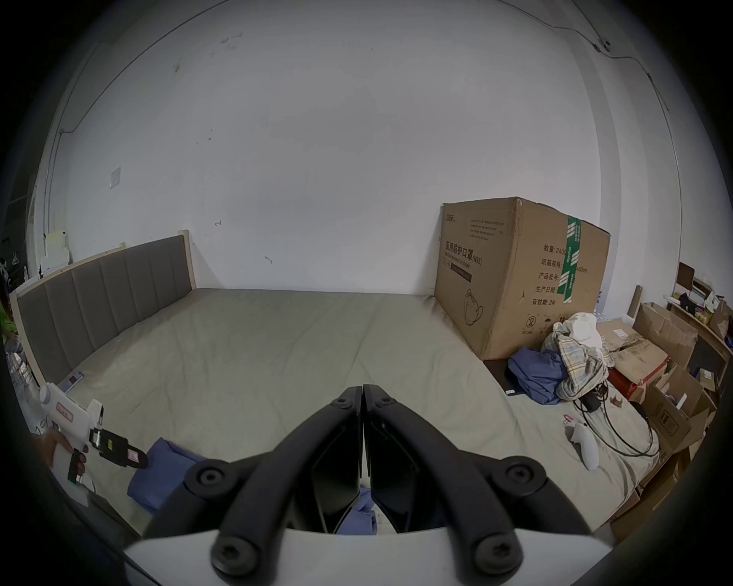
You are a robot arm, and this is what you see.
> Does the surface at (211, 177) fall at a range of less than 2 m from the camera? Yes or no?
yes
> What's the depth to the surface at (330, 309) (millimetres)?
The depth is 933 mm.
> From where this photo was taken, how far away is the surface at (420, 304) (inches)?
Estimated at 41.0 in.
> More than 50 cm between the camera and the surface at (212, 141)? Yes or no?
yes
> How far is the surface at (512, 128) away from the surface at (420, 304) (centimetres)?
Approximately 119.8 cm.
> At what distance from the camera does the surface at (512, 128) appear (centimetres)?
The depth is 83.1 cm.
